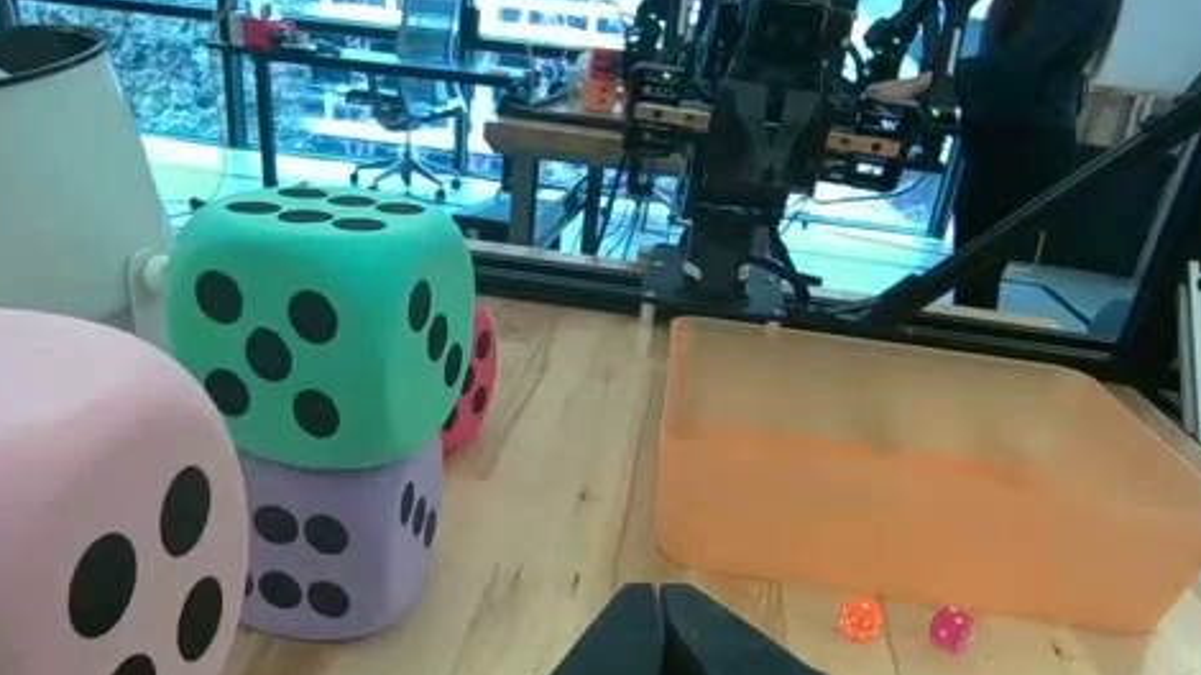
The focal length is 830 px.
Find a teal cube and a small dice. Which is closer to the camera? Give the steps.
Teal cube: pixel (320, 295), depth ≈ 24.7 cm
Small dice: pixel (951, 620), depth ≈ 35.9 cm
Depths: 24.7 < 35.9
Answer: teal cube
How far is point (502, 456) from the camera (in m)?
0.476
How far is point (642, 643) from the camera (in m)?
0.084
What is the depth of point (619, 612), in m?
0.092
